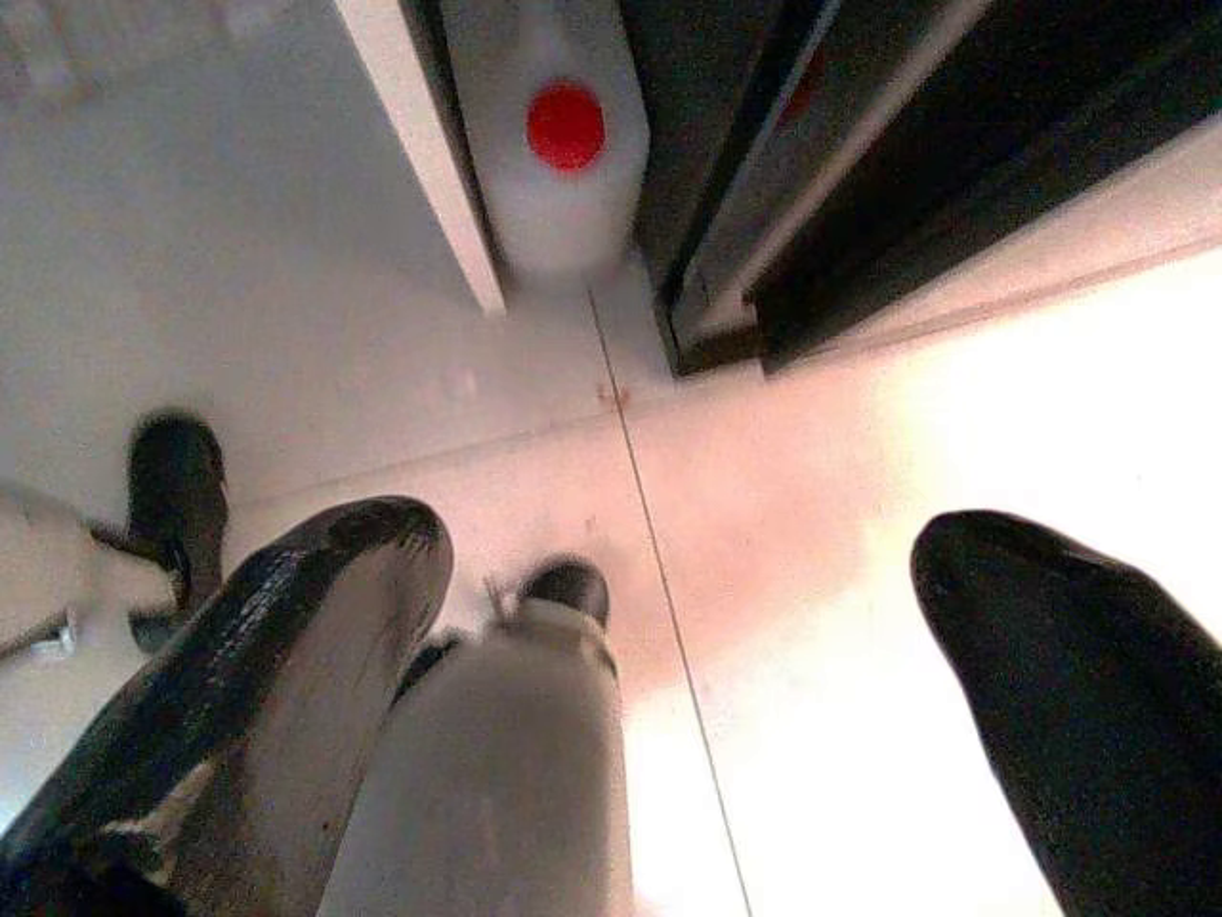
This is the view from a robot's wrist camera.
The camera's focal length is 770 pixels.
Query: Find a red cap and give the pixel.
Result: 556,144
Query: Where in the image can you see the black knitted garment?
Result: not in the image
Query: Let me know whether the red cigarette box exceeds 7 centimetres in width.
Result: no red cigarette box in view
